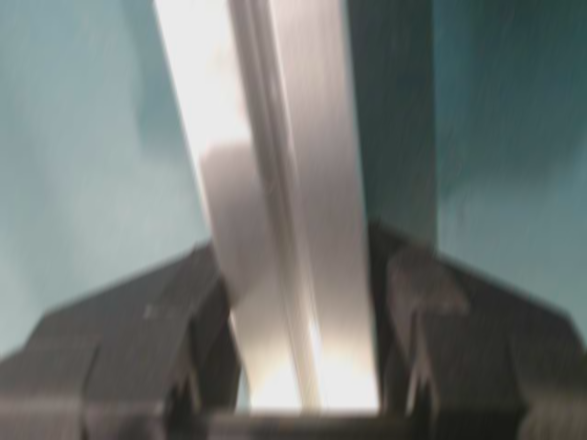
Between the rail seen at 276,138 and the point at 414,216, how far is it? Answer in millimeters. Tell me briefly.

Looks like 71 mm.

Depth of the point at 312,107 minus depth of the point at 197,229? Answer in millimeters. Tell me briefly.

Approximately -70 mm.

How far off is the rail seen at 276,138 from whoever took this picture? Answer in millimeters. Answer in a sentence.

That's 106 mm.

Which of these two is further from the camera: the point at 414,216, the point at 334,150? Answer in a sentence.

The farther one is the point at 414,216.

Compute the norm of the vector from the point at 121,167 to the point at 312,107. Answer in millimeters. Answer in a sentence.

I'd say 80 mm.

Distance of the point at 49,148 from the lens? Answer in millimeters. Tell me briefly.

162 mm.

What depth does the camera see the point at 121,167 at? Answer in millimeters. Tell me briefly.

Roughly 163 mm from the viewpoint.

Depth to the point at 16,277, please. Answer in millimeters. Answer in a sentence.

The point at 16,277 sits about 182 mm away.

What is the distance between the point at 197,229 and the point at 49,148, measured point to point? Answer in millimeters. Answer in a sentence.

The distance is about 45 mm.

